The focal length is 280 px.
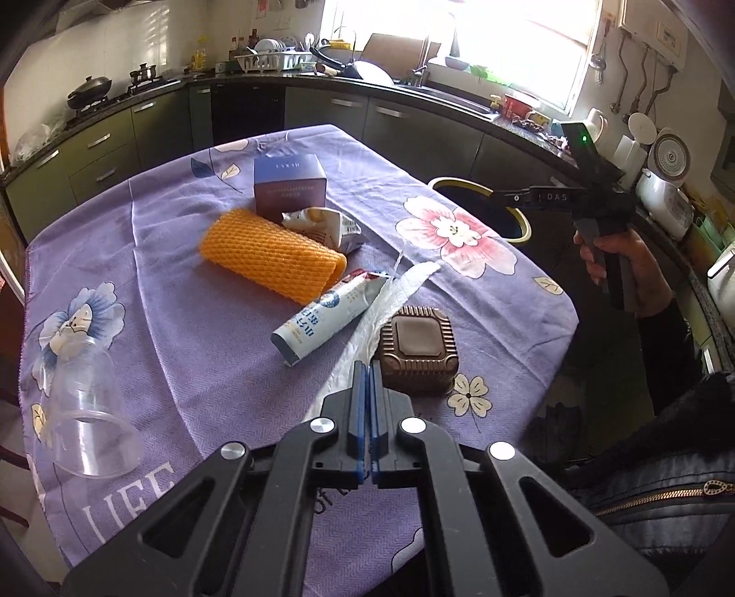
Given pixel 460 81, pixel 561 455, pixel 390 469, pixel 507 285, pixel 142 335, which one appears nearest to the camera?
pixel 390 469

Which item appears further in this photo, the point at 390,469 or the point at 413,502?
the point at 413,502

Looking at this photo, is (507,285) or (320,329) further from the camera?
(507,285)

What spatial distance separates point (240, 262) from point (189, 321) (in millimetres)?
68

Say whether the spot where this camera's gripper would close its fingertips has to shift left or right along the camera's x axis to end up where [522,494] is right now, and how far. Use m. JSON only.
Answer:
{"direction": "right", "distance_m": 0.034}

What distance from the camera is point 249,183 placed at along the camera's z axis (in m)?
0.35

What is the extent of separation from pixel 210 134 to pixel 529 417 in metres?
1.85

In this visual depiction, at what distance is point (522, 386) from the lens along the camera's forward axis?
0.21m

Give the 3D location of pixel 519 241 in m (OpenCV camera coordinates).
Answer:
(0.275, -0.105, 0.444)

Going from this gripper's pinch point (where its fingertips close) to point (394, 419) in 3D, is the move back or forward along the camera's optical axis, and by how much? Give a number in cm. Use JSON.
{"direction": "back", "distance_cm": 4.9}

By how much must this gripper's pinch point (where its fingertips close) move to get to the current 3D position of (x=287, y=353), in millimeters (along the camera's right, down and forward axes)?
(-49, -1, 42)

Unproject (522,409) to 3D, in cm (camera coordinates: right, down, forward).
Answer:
(12.9, 9.0, 19.4)

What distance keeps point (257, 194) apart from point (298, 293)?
0.12 m

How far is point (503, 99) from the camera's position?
2.889 feet

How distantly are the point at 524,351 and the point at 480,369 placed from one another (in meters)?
0.06

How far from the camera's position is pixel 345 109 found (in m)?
0.85

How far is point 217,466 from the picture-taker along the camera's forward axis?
5.3cm

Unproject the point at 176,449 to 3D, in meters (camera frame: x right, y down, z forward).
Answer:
(-0.124, 0.098, 0.137)

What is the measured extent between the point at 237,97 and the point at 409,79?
32.39 inches

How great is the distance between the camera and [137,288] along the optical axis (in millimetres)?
209

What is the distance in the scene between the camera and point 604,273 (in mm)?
230

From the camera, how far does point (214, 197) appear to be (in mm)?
319

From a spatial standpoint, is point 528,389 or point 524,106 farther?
point 524,106

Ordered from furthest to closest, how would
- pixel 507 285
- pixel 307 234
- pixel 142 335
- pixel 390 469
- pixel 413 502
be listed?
pixel 507 285 > pixel 307 234 > pixel 142 335 > pixel 413 502 > pixel 390 469

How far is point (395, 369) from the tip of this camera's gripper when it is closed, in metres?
0.05

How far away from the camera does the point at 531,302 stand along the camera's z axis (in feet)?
0.92

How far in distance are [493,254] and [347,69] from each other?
106.6cm
